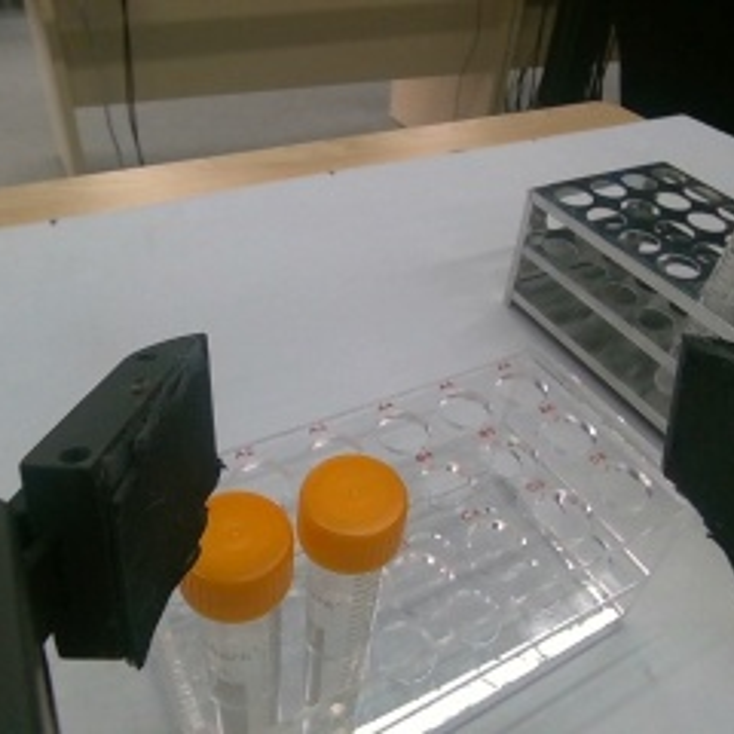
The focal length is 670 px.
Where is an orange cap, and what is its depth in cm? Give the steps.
Pixel: (353, 506)
Edge pixels: (351, 457), (351, 573)
Size in pixels = 573 − 457 = 116 px
True size ≈ 2.2 cm
Depth = focal length × true size ÷ size in pixels = 670 × 2.2 ÷ 116 = 12.7 cm
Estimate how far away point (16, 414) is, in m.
0.30
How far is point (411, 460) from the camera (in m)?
0.20
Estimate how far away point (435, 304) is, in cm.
38.7
